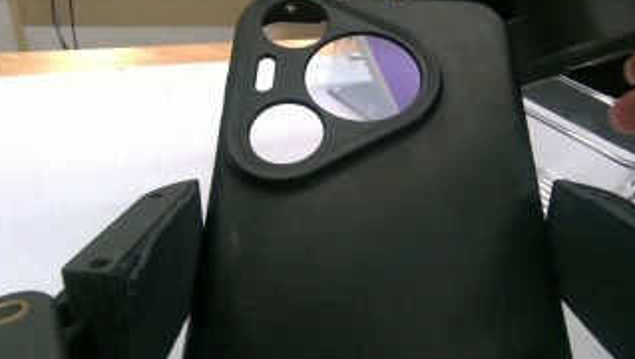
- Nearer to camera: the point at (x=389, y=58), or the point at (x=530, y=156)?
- the point at (x=530, y=156)
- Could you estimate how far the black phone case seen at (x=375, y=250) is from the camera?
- 92mm
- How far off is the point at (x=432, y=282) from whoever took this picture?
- 89mm
